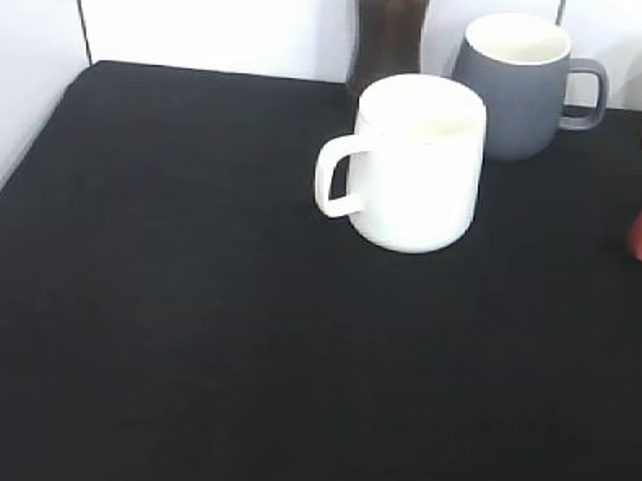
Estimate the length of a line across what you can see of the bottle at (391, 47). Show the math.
True size ≈ 4.9 cm
Endpoints: (356, 44), (420, 50)
Size in pixels = √((420 - 356)² + (50 - 44)²) = 64 px
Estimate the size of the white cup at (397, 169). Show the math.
True size ≈ 11.1 cm
Endpoints: (385, 247), (413, 75)
Size in pixels = √((413 - 385)² + (247 - 75)²) = 174 px
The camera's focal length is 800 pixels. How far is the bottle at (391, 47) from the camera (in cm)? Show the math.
Depth = focal length · true size / size in pixels = 800 · 4.9 / 64 = 61.3 cm
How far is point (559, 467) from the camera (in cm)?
39.9
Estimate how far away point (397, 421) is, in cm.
41.4
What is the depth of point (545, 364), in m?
0.45
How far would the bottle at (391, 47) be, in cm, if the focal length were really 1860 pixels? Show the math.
Depth = focal length · true size / size in pixels = 1860 · 4.9 / 64 = 142.4 cm
